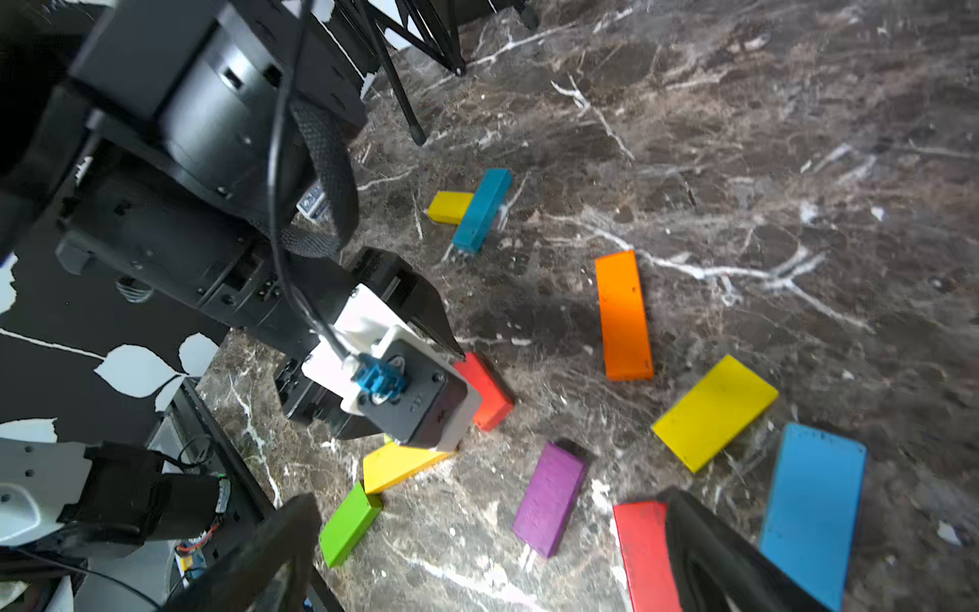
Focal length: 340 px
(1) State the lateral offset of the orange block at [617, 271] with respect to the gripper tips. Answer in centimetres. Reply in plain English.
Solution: It comes to 9.7 centimeters right.
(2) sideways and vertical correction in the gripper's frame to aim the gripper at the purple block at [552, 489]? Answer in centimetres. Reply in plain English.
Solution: The in-plane displacement from the gripper axis to the purple block at [552, 489] amounts to 4.2 centimeters right and 10.6 centimeters down.
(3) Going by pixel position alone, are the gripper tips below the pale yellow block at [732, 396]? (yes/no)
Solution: Yes.
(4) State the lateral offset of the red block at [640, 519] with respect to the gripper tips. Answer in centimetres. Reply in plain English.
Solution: It comes to 8.6 centimeters right.
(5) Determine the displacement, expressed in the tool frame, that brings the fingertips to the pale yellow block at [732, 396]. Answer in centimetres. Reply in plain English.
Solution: The gripper should go 13.8 centimeters right, 3.6 centimeters down and 9.1 centimeters forward.
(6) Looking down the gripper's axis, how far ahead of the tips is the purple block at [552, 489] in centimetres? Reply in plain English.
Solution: About 8.9 centimeters along the axis.
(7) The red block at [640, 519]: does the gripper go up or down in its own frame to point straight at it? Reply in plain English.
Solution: In gripper coordinates, pointing straight at the red block at [640, 519] requires the gripper to move down.
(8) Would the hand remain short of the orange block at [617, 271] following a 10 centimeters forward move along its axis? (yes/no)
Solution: yes
